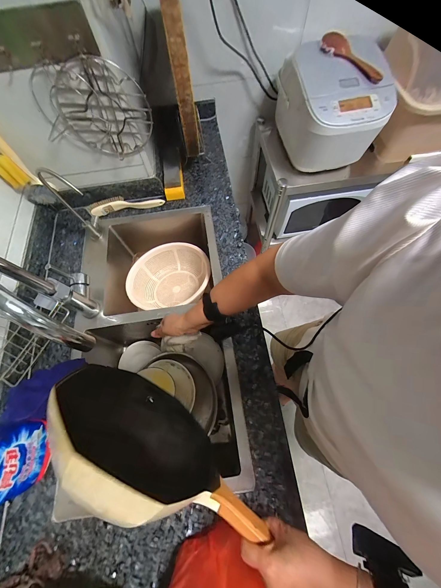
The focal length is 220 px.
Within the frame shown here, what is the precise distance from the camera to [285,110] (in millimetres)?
721

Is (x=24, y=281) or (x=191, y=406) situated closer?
(x=24, y=281)

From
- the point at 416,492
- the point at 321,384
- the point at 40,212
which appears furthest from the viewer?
the point at 40,212

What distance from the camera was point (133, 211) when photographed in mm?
731

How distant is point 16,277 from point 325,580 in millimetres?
627

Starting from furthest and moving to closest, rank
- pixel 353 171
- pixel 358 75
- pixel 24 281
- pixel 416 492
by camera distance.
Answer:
1. pixel 353 171
2. pixel 358 75
3. pixel 24 281
4. pixel 416 492

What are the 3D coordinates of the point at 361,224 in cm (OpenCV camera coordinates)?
(12.4, -6.1, 19.0)

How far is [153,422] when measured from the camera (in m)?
0.461

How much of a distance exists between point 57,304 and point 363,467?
0.561 metres

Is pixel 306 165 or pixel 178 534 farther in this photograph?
pixel 306 165

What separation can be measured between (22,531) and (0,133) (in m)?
0.881

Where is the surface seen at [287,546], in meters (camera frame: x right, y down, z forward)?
(0.090, 0.340, 0.291)

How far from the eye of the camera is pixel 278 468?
0.452 metres

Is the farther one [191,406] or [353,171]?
[353,171]

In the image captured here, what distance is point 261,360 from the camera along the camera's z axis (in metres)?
0.524

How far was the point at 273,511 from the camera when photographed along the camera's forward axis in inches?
16.68

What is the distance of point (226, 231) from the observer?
680 millimetres

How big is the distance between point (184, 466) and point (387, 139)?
1.054 m

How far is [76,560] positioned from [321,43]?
4.396 ft

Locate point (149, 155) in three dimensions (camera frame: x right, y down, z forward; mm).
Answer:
(-214, -413, 648)

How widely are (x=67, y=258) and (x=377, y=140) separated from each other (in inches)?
40.86

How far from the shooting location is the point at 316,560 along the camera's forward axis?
0.906 ft

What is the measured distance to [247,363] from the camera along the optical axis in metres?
0.527
